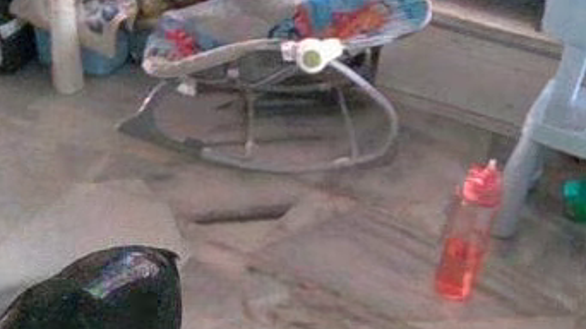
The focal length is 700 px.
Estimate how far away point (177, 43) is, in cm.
160.9
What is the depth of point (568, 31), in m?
1.252
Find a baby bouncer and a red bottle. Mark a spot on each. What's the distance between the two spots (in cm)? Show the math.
Baby bouncer: at (287, 50), depth ≈ 144.7 cm
Red bottle: at (465, 245), depth ≈ 126.3 cm
Difference in the image plane ≈ 52.6 cm
Depth difference = 144.7 - 126.3 = 18.4 cm
Total distance = sqrt(difference in the image plane^2 + depth difference^2) = sqrt(52.6^2 + 18.4^2) = 55.7 cm
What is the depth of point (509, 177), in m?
1.447
